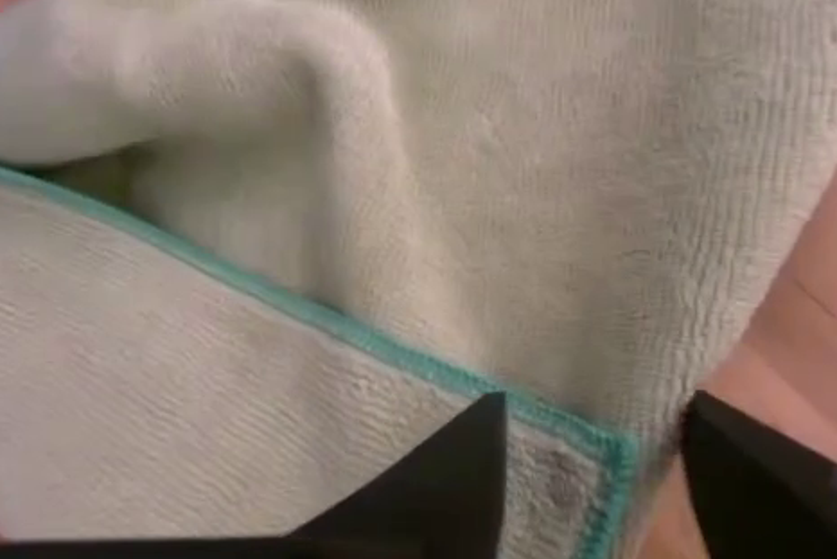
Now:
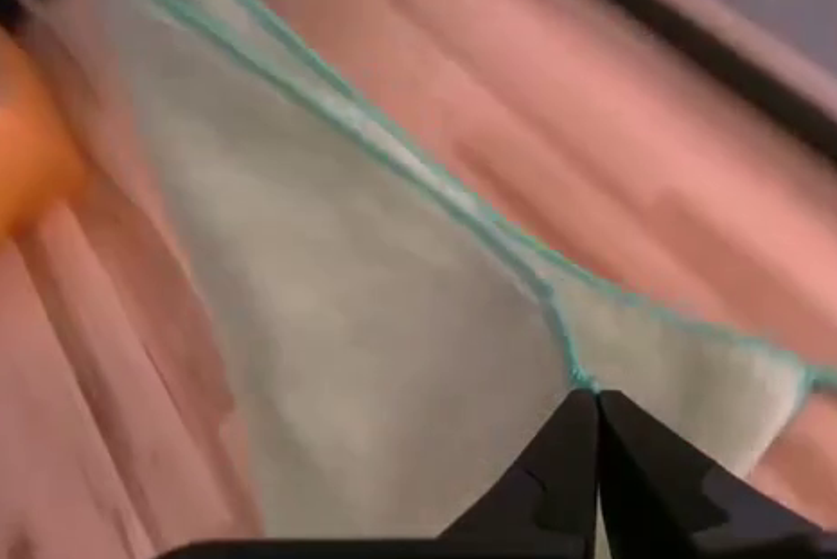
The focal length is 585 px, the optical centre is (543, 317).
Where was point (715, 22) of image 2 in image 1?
out of view
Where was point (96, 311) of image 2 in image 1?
out of view
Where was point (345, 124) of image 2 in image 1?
out of view
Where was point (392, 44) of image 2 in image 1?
out of view
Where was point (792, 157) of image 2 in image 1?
out of view
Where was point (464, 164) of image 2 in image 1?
out of view
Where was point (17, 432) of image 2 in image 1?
out of view
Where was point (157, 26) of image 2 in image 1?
out of view
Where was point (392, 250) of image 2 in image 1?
out of view
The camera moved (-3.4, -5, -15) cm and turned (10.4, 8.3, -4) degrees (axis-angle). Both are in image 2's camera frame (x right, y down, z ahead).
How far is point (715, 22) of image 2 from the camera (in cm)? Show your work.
Same point in image 1: out of view, so can't triangulate
Depth: about 36.6 cm
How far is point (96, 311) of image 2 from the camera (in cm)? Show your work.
Same point in image 1: out of view, so can't triangulate
Depth: about 37.0 cm
